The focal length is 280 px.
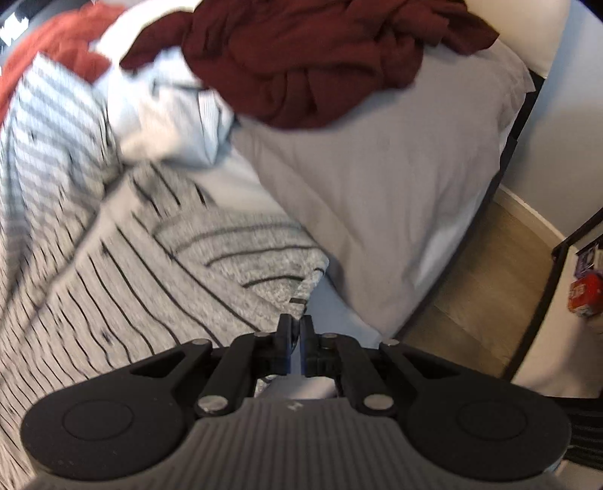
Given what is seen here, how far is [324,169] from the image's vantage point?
0.777ft

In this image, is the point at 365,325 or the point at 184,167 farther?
the point at 184,167

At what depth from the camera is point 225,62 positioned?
245 mm

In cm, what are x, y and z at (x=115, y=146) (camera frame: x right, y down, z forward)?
(-23.8, -13.7, 29.9)

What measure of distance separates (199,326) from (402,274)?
0.572 ft

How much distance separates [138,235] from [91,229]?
0.11 m

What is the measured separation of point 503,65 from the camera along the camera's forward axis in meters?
0.22

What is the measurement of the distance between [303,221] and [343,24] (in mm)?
183

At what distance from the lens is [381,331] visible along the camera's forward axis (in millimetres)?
223

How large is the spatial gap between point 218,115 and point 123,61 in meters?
0.16

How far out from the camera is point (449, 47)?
0.673ft

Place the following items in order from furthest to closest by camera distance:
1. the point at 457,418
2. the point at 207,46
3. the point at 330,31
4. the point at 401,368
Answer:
the point at 207,46 → the point at 330,31 → the point at 401,368 → the point at 457,418

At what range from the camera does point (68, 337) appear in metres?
0.26

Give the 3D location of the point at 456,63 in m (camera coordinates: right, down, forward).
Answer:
(0.161, -0.190, 0.207)

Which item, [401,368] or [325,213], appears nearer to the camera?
[401,368]

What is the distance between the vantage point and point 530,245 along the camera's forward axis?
672 mm

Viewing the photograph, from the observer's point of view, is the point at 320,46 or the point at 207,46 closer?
the point at 320,46

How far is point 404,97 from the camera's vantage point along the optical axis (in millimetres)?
207

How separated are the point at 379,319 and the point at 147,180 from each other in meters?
0.28

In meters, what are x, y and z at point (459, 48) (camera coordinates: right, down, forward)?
(0.168, -0.210, 0.201)

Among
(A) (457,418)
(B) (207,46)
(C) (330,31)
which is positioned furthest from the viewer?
(B) (207,46)

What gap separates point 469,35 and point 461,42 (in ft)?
0.09

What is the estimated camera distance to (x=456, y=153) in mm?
208
